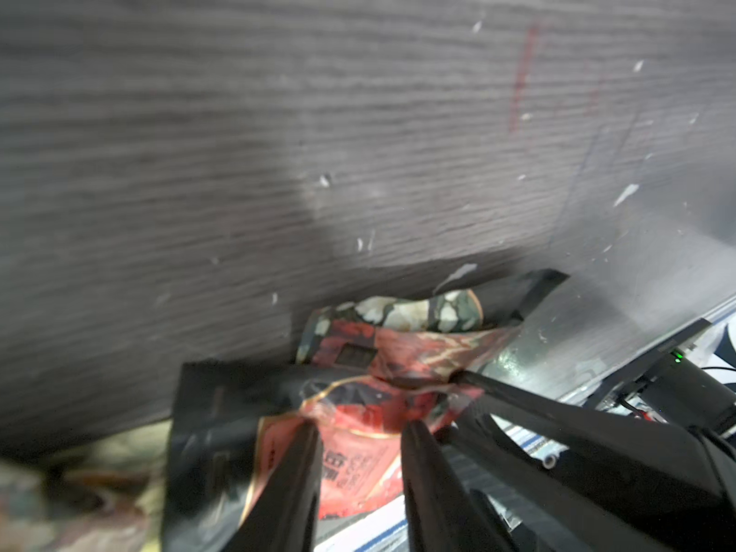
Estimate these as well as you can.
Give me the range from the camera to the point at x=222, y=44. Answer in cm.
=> The z-distance from the camera to the point at x=222, y=44 is 3.6 centimetres.
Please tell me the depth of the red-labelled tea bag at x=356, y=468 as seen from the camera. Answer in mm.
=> The camera is separated from the red-labelled tea bag at x=356, y=468 by 99 millimetres.
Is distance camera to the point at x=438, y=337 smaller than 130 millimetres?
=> Yes
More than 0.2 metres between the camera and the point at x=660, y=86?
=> No
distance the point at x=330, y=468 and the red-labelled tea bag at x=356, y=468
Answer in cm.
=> Measured point to point, the point at x=330, y=468 and the red-labelled tea bag at x=356, y=468 are 0.9 centimetres apart.
